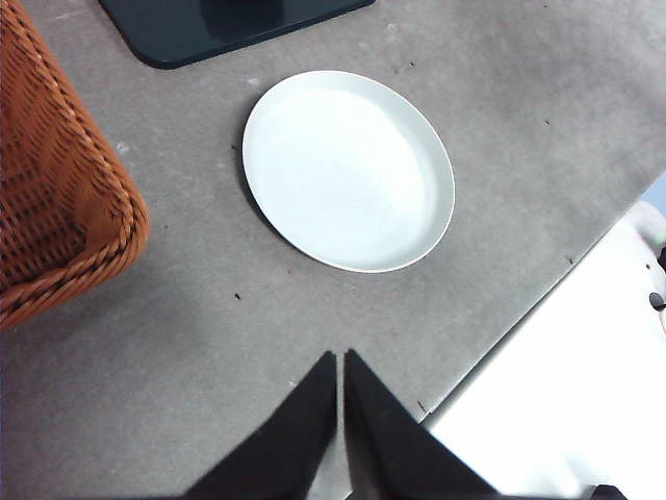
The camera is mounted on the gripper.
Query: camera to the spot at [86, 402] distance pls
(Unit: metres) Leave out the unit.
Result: 0.284
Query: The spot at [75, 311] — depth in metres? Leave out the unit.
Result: 0.299
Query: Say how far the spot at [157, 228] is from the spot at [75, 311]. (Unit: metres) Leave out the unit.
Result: 0.075
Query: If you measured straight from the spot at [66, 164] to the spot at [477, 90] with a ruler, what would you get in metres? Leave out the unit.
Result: 0.396
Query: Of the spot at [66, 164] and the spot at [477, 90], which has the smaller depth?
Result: spot at [66, 164]
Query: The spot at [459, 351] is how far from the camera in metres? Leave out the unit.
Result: 0.384
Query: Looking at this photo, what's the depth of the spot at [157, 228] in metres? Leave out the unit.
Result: 0.335
